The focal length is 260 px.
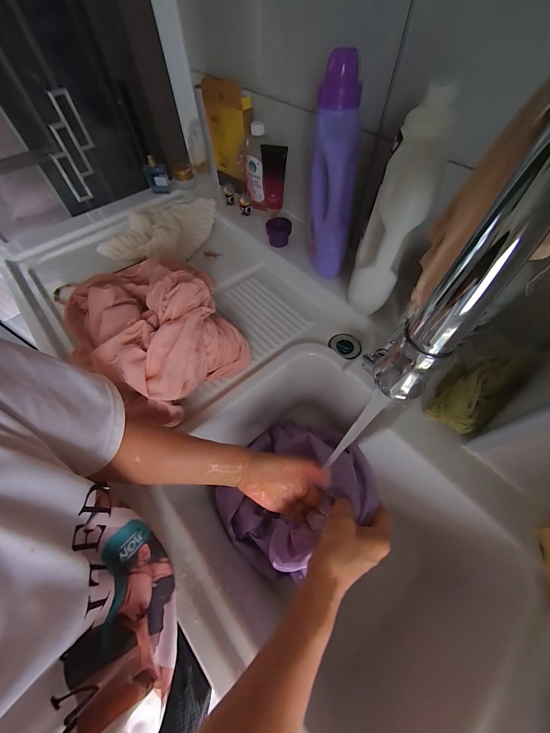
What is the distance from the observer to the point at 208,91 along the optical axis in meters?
0.57

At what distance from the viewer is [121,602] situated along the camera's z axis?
0.789 feet

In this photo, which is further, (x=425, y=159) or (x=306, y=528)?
(x=306, y=528)

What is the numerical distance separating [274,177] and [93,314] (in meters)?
0.49

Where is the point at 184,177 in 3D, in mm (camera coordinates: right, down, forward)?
(-256, -538, 746)

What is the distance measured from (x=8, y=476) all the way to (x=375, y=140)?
2.046 ft

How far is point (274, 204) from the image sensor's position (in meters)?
0.65

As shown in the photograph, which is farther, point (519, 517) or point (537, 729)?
point (519, 517)

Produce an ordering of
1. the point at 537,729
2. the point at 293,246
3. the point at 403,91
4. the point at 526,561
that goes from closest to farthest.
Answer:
the point at 537,729, the point at 526,561, the point at 403,91, the point at 293,246

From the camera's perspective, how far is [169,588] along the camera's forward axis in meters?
0.30

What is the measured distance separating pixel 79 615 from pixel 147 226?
73.0 cm

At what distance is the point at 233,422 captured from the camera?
18.61 inches

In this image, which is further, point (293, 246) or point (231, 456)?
point (293, 246)

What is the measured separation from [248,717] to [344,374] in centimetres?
40.3

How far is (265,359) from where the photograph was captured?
0.51 m

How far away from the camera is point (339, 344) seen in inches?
20.99

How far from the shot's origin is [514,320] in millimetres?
416

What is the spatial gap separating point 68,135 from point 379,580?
3.846 feet

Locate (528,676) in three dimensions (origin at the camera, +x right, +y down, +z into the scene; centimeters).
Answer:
(26.1, 32.0, 27.1)

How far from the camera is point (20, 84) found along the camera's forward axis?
0.55 m

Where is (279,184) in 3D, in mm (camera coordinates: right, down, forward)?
(11, -417, 600)

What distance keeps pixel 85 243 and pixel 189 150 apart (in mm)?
398

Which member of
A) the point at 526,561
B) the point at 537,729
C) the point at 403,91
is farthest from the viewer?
the point at 403,91
